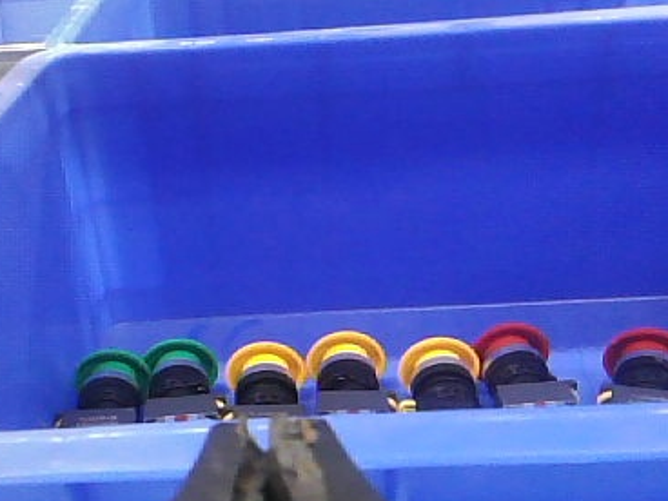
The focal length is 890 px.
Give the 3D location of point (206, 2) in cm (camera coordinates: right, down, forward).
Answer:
(-10.7, -20.6, 74.3)

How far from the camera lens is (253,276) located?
0.495 metres

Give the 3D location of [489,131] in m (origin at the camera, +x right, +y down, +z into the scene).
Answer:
(0.079, -0.061, 0.467)

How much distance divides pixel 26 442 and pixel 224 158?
0.995 feet

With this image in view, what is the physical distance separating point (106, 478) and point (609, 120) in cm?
37.2

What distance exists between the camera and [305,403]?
0.409 m

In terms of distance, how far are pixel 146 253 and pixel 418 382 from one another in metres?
0.170

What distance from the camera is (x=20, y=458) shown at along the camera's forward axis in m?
0.166

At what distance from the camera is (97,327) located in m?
0.478

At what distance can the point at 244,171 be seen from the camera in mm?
465

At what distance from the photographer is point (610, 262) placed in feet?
1.680

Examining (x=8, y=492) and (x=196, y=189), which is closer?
(x=8, y=492)

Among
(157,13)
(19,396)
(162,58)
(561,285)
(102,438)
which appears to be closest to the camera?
(102,438)

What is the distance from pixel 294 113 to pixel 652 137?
0.606ft

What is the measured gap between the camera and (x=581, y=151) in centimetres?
47.7

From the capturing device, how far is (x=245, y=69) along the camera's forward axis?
0.440 meters

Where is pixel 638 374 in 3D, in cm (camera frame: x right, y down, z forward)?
(13.8, 5.7, 41.8)

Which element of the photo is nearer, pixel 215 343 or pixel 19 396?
pixel 19 396

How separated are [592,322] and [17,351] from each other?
1.020ft

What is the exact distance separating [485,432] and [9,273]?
24.0 centimetres

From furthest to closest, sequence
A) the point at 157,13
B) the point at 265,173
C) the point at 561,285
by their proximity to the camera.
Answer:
the point at 157,13 > the point at 561,285 > the point at 265,173

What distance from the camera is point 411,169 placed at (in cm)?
47.3
